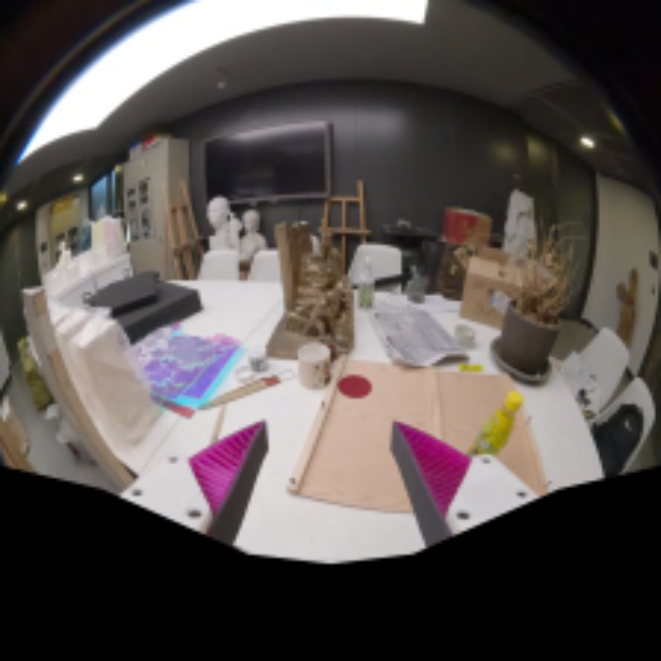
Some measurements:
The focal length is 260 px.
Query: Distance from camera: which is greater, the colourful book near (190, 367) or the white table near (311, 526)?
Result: The more distant is the colourful book.
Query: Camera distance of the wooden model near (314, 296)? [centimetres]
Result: Its depth is about 88.2 cm.
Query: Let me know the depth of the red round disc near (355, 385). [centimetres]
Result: 69.5 cm.
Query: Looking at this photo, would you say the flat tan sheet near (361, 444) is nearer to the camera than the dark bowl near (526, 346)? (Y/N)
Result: Y
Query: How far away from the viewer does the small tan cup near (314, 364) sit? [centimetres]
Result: 64.8 cm.
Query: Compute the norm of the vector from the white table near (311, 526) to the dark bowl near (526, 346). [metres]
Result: Roughly 0.764 m in a straight line.
